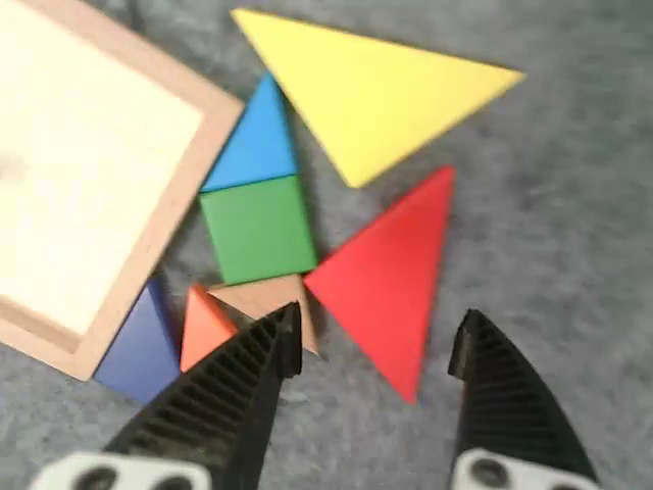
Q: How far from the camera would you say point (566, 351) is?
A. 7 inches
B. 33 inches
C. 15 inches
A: A. 7 inches
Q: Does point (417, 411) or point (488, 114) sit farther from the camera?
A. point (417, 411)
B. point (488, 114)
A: A. point (417, 411)
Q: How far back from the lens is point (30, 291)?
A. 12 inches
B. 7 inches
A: B. 7 inches
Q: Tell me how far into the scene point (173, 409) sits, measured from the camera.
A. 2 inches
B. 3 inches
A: B. 3 inches
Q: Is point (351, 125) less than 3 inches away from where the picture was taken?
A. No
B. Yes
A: A. No
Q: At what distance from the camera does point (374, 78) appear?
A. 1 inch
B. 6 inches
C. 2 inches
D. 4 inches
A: B. 6 inches
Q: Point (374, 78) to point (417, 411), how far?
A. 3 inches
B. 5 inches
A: B. 5 inches
